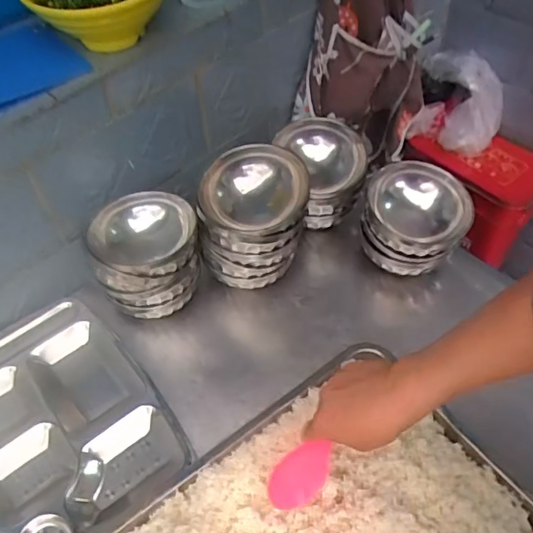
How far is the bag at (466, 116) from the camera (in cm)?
114.3
